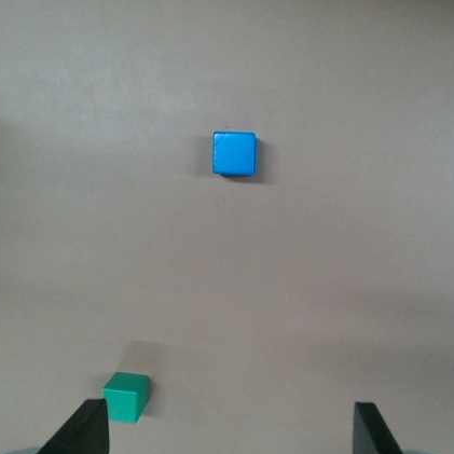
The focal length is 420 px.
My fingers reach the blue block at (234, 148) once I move 1.9 centimeters left, 15.4 centimeters up and 35.4 centimeters forward.
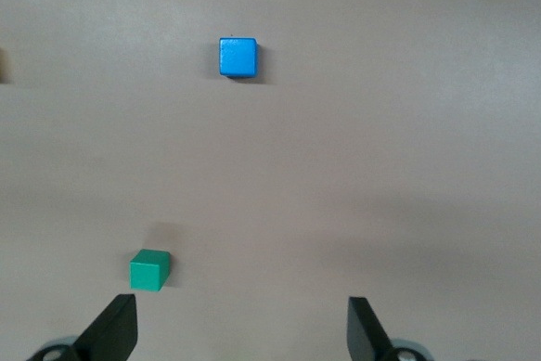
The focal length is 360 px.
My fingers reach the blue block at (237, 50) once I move 3.1 centimeters left, 19.1 centimeters up and 35.4 centimeters forward.
